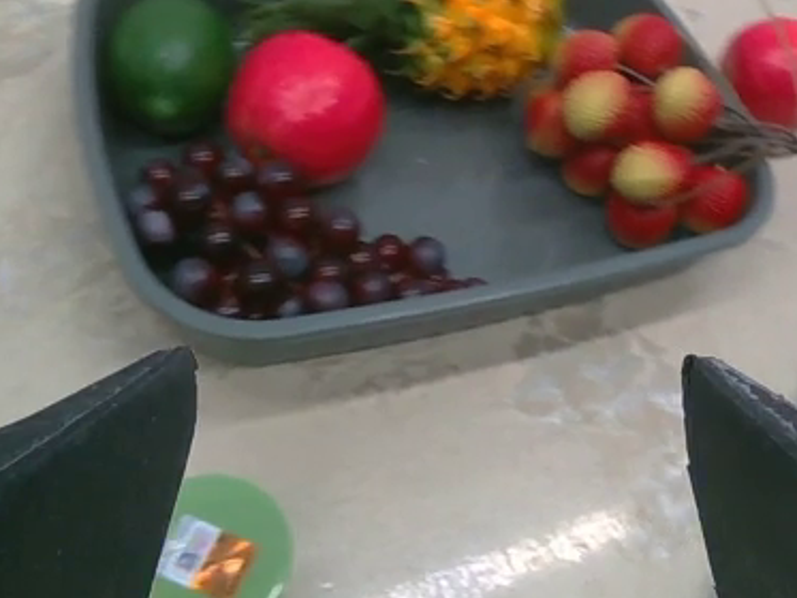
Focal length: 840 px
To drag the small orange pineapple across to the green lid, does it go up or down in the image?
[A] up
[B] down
[B] down

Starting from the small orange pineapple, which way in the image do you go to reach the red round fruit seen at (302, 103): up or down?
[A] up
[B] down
[B] down

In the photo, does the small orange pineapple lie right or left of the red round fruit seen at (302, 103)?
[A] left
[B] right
[B] right

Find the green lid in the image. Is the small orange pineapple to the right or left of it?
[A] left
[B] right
[B] right

